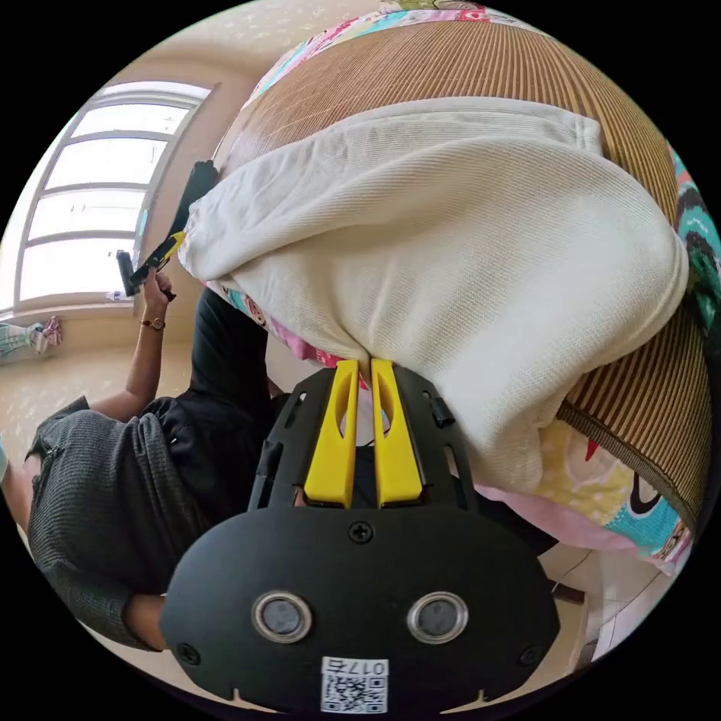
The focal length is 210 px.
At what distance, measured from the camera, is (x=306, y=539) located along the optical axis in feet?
0.133

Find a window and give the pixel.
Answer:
(93, 191)

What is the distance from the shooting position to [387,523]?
4.5cm

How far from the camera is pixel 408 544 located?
0.040 m

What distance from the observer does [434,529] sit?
4.3 cm

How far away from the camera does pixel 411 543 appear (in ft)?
0.132

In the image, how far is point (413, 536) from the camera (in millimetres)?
42
